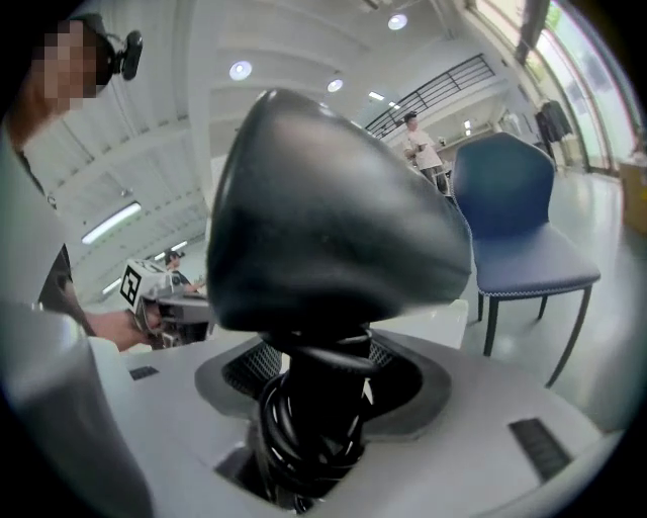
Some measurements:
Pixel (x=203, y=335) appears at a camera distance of 200 millimeters.
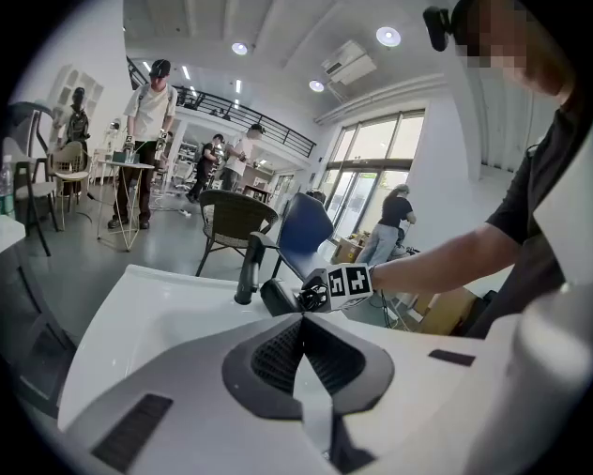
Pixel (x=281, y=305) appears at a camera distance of 305 millimeters.
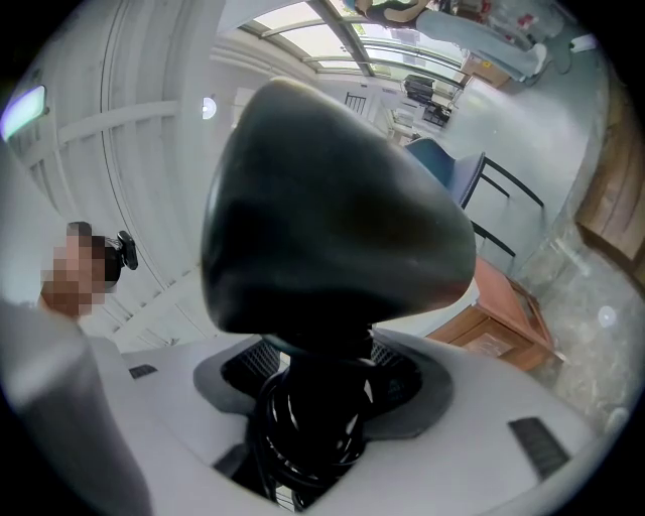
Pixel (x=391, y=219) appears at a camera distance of 61 millimeters.
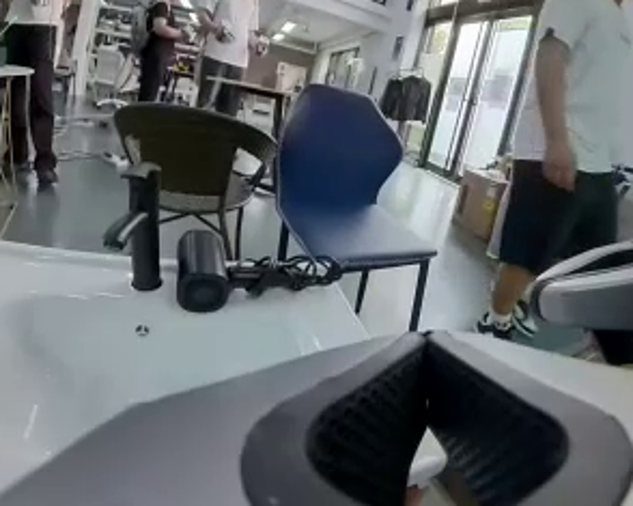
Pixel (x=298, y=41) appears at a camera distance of 5708 millimeters.
